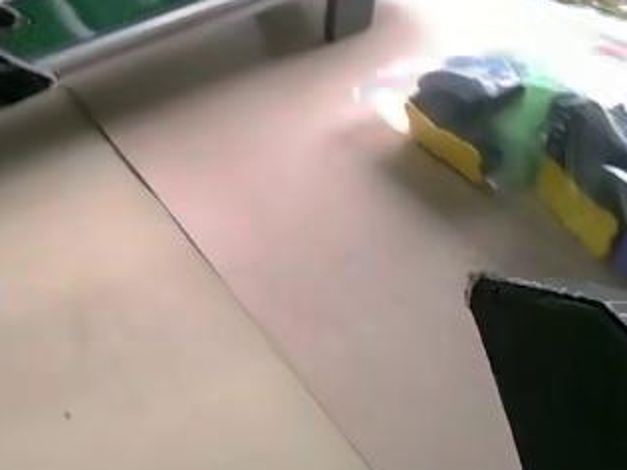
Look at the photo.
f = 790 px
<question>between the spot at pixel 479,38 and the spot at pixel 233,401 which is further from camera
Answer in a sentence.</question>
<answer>The spot at pixel 479,38 is further.</answer>
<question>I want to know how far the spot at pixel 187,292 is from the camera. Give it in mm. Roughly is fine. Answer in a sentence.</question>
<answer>The camera is 416 millimetres from the spot at pixel 187,292.</answer>
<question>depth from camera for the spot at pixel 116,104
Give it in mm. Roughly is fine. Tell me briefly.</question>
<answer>Maybe 534 millimetres.</answer>
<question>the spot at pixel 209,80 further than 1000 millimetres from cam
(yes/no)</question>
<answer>No</answer>
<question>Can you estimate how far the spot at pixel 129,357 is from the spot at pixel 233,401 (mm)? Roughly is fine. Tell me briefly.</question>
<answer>Looks like 56 millimetres.</answer>
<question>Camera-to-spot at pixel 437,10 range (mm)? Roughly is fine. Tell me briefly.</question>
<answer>667 millimetres or so.</answer>
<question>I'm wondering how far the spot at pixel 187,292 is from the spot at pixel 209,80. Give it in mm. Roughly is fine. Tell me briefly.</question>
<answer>~209 millimetres</answer>
